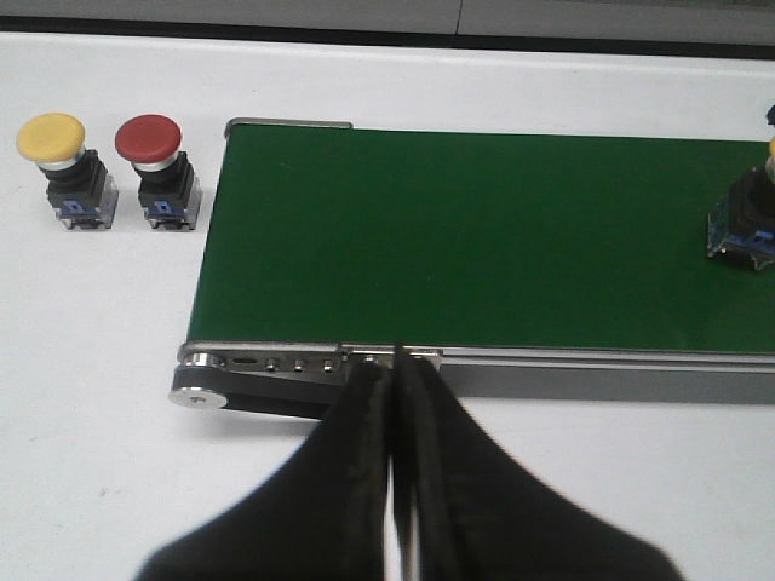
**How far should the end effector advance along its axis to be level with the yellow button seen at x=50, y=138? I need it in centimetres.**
26.5cm

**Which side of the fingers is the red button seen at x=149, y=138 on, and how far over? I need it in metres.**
0.139m left

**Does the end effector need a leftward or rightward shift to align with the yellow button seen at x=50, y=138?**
left

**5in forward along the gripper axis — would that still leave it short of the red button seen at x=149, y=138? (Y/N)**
Y

